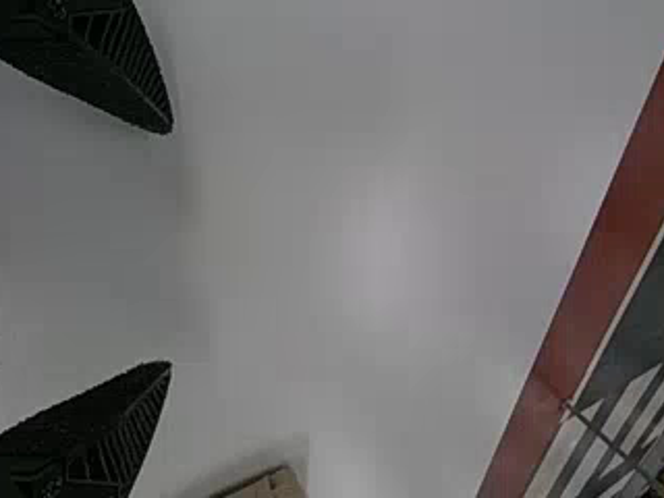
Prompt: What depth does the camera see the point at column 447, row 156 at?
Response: Approx. 27.0 cm

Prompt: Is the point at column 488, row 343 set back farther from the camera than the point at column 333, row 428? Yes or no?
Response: Yes

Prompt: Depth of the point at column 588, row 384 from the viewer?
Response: Approx. 322.0 cm

